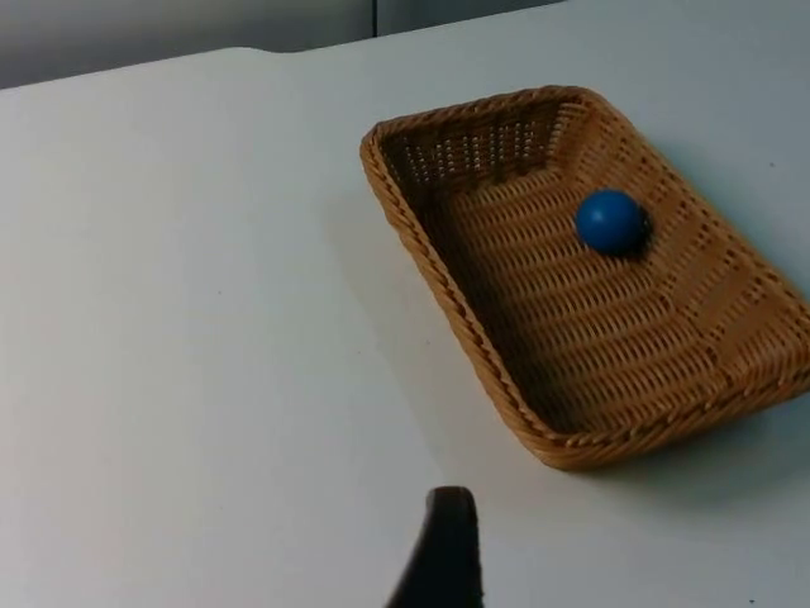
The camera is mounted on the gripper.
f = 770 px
[request] Looking at the ball, how wide is it? Report lengths in centimetres. Digits only.
[reply] 5.5
[request] In this picture, how far from the camera is the basket? Report lengths in centimetres. Digits only.
[reply] 54.3
[request] How far into the scene is the ball, counting from the camera? Report lengths in centimetres. Digits only.
[reply] 53.1
